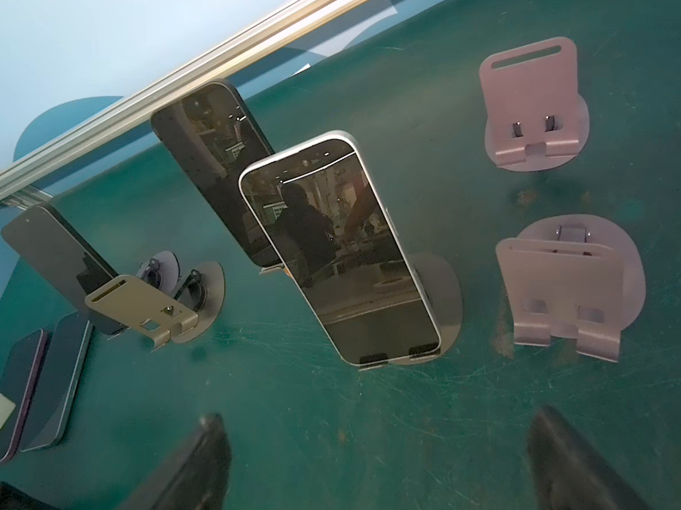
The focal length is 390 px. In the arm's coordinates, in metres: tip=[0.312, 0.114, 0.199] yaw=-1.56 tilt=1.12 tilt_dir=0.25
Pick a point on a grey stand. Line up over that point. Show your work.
Grey stand: pixel (572, 268)
Spot straight below the gripper: (508, 464)
Offset right in the picture ≈ 0.062 m
Offset up in the picture ≈ 0.075 m
Picture right, in the arm's axes = (cos(yaw), sin(yaw)) = (cos(-1.56), sin(-1.56)) = (0.011, -1.000)
Picture up, in the arm's axes = (-sin(yaw), cos(yaw)) = (1.000, 0.011)
Move = offset right × picture right + offset up × picture up = 0.062 × (0.011, -1.000) + 0.075 × (1.000, 0.011) = (0.076, -0.061) m
Target = tip + move = (0.312, 0.114) + (0.076, -0.061) = (0.388, 0.053) m
Distance to move = √(0.076² + (-0.061)²) = 0.097 m
Lined up already (within 0.02 m)? 0.097 ≥ 0.02, so no
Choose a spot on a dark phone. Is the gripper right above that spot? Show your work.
Dark phone: pixel (204, 126)
Spot straight below the gripper: (508, 464)
Offset right in the picture ≈ -0.141 m
Offset up in the picture ≈ 0.187 m
Picture right, in the arm's axes = (cos(yaw), sin(yaw)) = (cos(-1.56), sin(-1.56)) = (0.011, -1.000)
Picture up, in the arm's axes = (-sin(yaw), cos(yaw)) = (1.000, 0.011)
Move = offset right × picture right + offset up × picture up = -0.141 × (0.011, -1.000) + 0.187 × (1.000, 0.011) = (0.185, 0.143) m
Target = tip + move = (0.312, 0.114) + (0.185, 0.143) = (0.497, 0.257) m
Distance to move = √(0.185² + 0.143²) = 0.234 m
Lined up (within 0.02 m)? 0.234 ≥ 0.02, so no
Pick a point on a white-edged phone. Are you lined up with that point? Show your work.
White-edged phone: pixel (307, 191)
Spot straight below the gripper: (508, 464)
Offset right in the picture ≈ -0.054 m
Offset up in the picture ≈ 0.112 m
Picture right, in the arm's axes = (cos(yaw), sin(yaw)) = (cos(-1.56), sin(-1.56)) = (0.011, -1.000)
Picture up, in the arm's axes = (-sin(yaw), cos(yaw)) = (1.000, 0.011)
Move = offset right × picture right + offset up × picture up = -0.054 × (0.011, -1.000) + 0.112 × (1.000, 0.011) = (0.111, 0.055) m
Target = tip + move = (0.312, 0.114) + (0.111, 0.055) = (0.423, 0.169) m
Distance to move = √(0.111² + 0.055²) = 0.124 m
Lined up (within 0.02 m)? 0.124 ≥ 0.02, so no
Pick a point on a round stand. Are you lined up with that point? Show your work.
Round stand: pixel (538, 162)
Spot straight below the gripper: (508, 464)
Offset right in the picture ≈ 0.064 m
Offset up in the picture ≈ 0.186 m
Picture right, in the arm's axes = (cos(yaw), sin(yaw)) = (cos(-1.56), sin(-1.56)) = (0.011, -1.000)
Picture up, in the arm's axes = (-sin(yaw), cos(yaw)) = (1.000, 0.011)
Move = offset right × picture right + offset up × picture up = 0.064 × (0.011, -1.000) + 0.186 × (1.000, 0.011) = (0.187, -0.062) m
Target = tip + move = (0.312, 0.114) + (0.187, -0.062) = (0.499, 0.052) m
Distance to move = √(0.187² + (-0.062)²) = 0.197 m
Lined up (within 0.02 m)? 0.197 ≥ 0.02, so no
